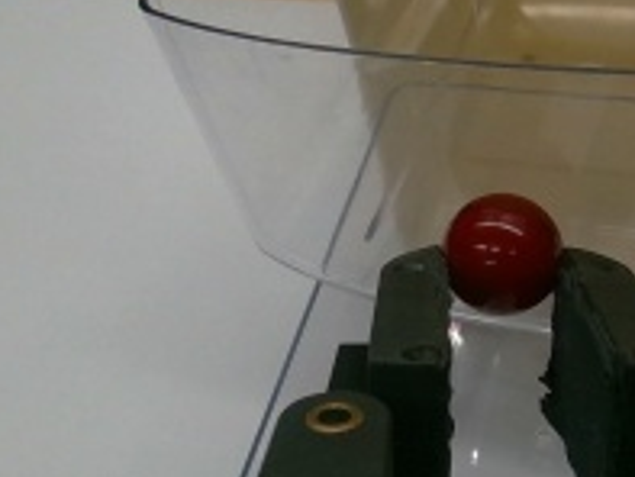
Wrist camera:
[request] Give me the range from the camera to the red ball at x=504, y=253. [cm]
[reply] about 9.9 cm
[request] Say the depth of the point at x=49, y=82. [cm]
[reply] about 45.9 cm
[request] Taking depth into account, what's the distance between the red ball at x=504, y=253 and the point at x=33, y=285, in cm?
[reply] about 28.2 cm
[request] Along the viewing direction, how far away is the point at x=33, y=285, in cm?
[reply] about 33.7 cm
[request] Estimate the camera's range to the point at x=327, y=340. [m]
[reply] about 0.270 m
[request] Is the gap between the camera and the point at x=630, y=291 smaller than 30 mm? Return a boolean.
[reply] false
